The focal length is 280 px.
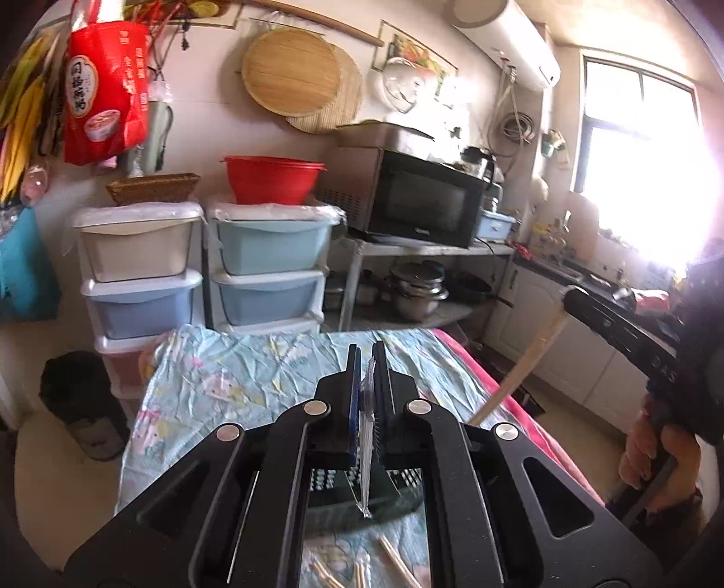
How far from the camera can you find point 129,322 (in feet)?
1.686

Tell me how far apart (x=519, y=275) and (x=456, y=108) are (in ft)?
3.435

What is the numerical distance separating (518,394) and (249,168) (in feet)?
5.571

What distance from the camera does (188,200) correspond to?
0.565 meters

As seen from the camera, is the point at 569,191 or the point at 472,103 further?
the point at 569,191

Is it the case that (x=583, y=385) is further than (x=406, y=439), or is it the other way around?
(x=583, y=385)

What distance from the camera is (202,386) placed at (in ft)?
1.467

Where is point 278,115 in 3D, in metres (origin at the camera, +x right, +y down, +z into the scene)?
(-0.287, -0.602, 0.808)

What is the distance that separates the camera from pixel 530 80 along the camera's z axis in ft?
3.902

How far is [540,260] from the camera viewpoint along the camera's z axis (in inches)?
57.73

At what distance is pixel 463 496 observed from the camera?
0.044 meters

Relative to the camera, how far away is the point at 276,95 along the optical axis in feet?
2.397

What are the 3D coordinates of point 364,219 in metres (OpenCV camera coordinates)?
(0.009, -0.202, 0.803)

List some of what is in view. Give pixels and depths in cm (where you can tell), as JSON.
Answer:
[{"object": "dark perforated plastic organizer basket", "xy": [398, 486], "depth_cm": 26.5}, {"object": "wrinkled pale blue cartoon-print cloth", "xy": [226, 376], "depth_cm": 49.3}, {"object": "thin clear plastic-wrapped utensil packet", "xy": [368, 434]}, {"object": "red plastic bowl", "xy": [272, 179], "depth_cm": 62.3}, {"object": "black microwave", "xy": [421, 199], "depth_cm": 81.0}]

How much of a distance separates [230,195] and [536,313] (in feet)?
5.398

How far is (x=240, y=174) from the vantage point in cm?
62.0

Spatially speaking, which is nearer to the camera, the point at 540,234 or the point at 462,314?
the point at 462,314

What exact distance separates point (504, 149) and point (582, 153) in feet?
2.422
